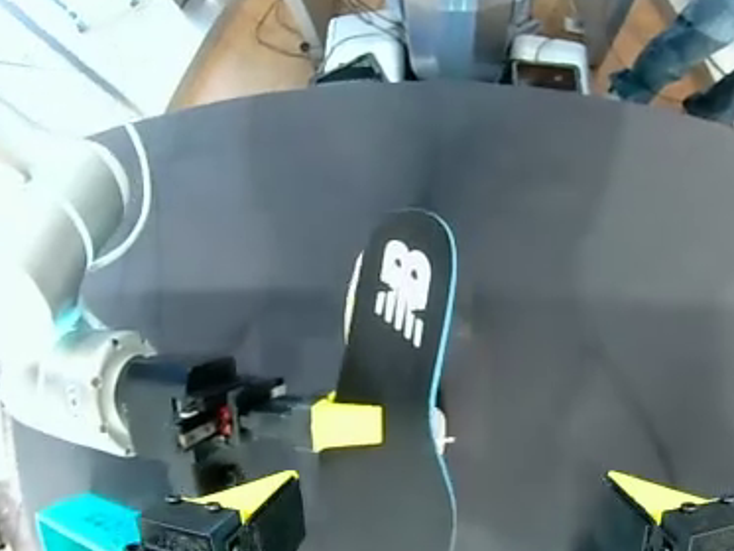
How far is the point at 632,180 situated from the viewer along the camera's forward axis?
17.98 inches

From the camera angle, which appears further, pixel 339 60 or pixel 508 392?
pixel 339 60

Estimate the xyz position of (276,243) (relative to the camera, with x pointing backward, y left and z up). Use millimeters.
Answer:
(-535, 119, 43)

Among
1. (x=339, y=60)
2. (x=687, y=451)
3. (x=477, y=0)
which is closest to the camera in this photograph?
(x=687, y=451)

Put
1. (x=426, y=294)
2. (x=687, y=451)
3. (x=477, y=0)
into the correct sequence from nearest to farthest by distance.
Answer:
1. (x=426, y=294)
2. (x=687, y=451)
3. (x=477, y=0)

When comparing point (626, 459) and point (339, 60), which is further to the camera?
point (339, 60)

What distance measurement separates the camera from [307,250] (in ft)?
1.72

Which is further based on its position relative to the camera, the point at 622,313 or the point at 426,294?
the point at 622,313

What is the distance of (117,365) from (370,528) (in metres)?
0.21

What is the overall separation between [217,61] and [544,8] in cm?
138.8

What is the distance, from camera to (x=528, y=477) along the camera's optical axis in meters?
0.42

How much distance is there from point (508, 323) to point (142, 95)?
1.88 metres

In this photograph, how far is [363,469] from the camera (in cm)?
23.9

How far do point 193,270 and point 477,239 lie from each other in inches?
15.16

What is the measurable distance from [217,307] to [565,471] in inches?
19.30

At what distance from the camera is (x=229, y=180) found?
0.57 meters

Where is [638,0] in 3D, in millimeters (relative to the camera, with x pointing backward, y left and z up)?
(-1324, -1149, 1357)

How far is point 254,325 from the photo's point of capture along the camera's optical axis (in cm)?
52.2

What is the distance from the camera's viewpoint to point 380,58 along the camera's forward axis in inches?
41.07

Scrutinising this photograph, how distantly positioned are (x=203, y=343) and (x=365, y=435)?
14.78 inches

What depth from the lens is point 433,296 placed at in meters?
0.24

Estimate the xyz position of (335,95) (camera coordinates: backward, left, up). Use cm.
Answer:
(-55.9, 5.4, 25.7)

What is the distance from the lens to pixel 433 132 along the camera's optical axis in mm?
519
